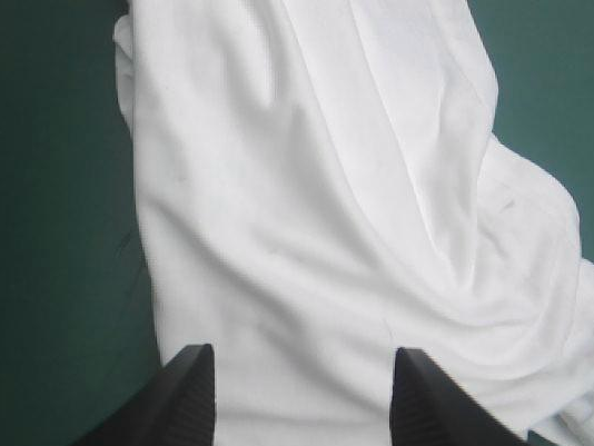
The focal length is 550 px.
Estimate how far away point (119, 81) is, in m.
0.292
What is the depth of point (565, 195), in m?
0.316
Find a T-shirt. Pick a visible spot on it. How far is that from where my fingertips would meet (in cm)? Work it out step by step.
Where the fingertips would meet: at (304, 385), depth: about 12.2 cm
T-shirt: at (312, 223), depth: about 26.8 cm
Ahead = object depth - fingertip depth = 26.8 - 12.2 = 14.6 cm
Right of the fingertips: about 0.5 cm
Down from the fingertips: about -4.1 cm
Straight-line distance = sqrt(ahead^2 + right^2 + down^2) = sqrt(14.6^2 + 0.5^2 + (-4.1)^2) = 15.2 cm
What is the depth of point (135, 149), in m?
0.272
